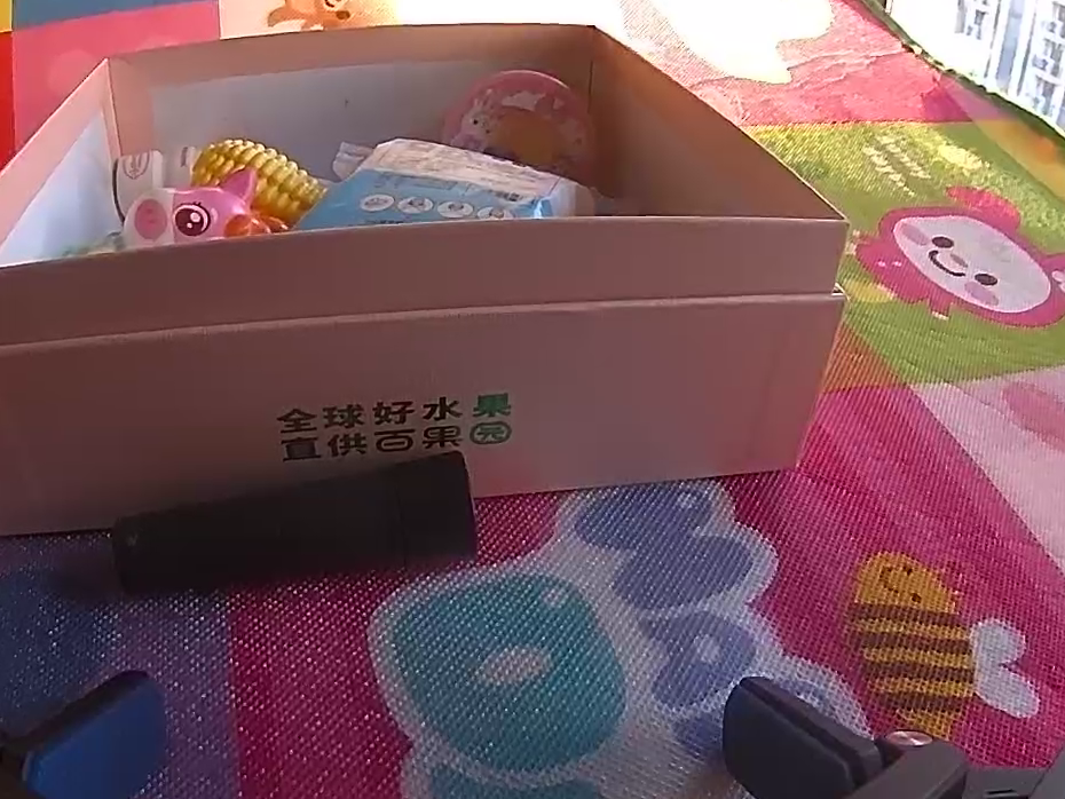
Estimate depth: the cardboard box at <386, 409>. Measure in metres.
About 0.174 metres.
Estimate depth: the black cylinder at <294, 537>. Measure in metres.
About 0.172 metres.
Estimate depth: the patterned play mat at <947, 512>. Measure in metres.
About 0.194 metres.
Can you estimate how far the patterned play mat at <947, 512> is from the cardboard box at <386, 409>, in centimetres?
About 14.6 centimetres.
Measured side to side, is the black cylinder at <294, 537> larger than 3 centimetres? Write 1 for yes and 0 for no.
0
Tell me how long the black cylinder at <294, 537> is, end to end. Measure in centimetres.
About 7.5 centimetres.
